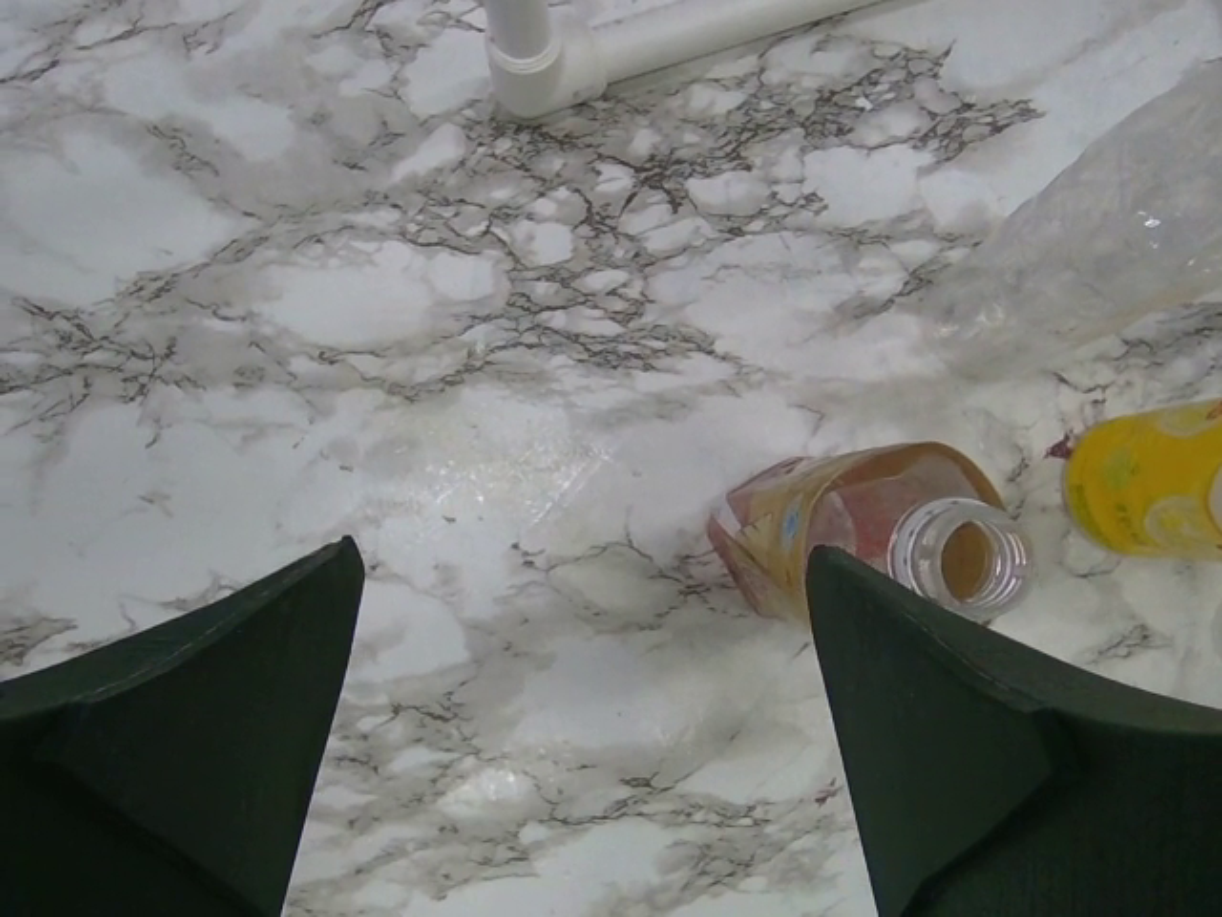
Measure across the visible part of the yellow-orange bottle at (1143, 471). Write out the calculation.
True span ~ 6.2 cm
Edge pixels: (1143, 413), (1143, 554)
Span in the image = 554 - 413 = 141 px
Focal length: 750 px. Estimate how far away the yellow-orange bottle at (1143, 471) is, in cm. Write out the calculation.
Distance = focal length * true span / span in the image = 750 * 6.2 / 141 = 33.0 cm
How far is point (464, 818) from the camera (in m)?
0.34
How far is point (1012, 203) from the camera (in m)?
0.37
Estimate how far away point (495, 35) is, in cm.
30.3
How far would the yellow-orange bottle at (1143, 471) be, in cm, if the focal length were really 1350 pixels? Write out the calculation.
Distance = focal length * true span / span in the image = 1350 * 6.2 / 141 = 59.4 cm
